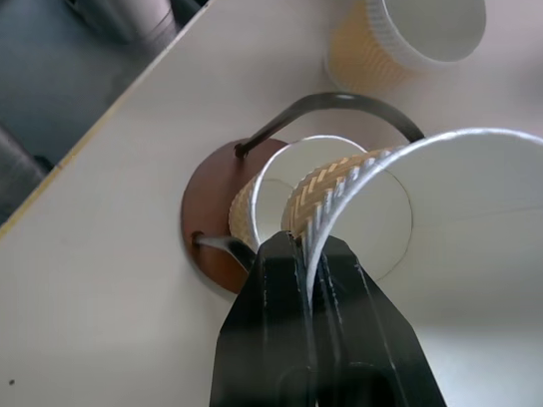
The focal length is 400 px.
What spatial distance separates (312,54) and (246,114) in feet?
0.240

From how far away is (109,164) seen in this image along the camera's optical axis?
0.790 ft

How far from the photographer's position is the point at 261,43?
11.20 inches

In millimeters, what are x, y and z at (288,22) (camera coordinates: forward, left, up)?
(293, -13, 135)

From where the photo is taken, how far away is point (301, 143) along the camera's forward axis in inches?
9.62

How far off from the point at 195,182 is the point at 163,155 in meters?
0.027

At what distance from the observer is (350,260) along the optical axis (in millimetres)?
74

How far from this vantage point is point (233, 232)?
25.2 centimetres

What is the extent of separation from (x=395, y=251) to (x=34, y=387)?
21.2cm

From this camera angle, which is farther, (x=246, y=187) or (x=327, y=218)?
(x=246, y=187)

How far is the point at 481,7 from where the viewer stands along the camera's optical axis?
0.245 meters

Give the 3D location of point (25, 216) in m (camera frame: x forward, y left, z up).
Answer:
(0.224, 0.144, -0.008)

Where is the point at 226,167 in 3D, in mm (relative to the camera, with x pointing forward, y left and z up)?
(259, 30, 24)

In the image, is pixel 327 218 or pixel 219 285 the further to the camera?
pixel 219 285

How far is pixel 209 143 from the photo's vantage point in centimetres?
26.2

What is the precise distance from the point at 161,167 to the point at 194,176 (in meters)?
0.022

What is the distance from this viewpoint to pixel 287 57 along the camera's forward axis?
290mm

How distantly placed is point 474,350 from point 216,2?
26.6cm

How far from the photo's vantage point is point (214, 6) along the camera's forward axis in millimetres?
276

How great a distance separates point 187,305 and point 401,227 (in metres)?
0.156

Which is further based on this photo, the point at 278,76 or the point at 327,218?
the point at 278,76
